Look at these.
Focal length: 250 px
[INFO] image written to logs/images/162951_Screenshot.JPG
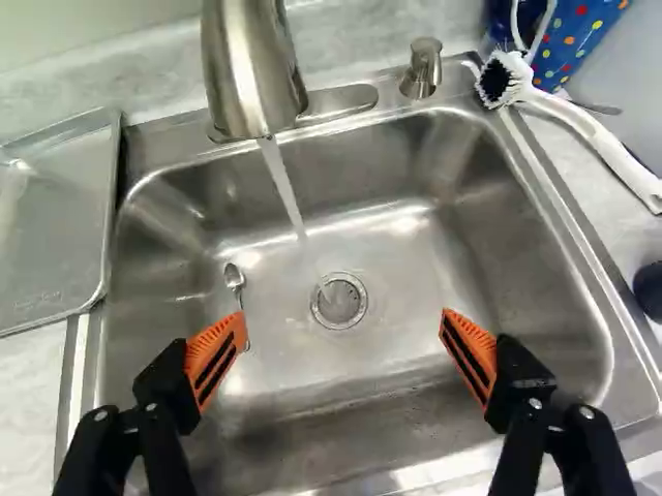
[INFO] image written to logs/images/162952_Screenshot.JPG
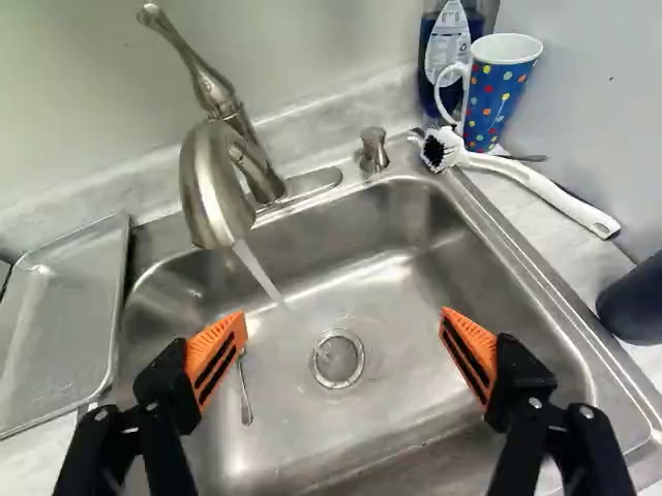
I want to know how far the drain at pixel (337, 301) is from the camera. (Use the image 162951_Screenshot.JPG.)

49.5 cm

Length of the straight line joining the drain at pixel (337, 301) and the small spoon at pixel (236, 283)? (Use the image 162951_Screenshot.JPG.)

20.6 cm

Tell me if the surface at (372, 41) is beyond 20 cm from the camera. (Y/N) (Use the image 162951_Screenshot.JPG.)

Y

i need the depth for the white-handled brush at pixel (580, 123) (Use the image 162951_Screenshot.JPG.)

31.5 cm

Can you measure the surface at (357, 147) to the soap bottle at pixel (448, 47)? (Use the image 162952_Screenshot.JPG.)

20.3 cm

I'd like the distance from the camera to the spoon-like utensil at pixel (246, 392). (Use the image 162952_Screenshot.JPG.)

48.8 cm

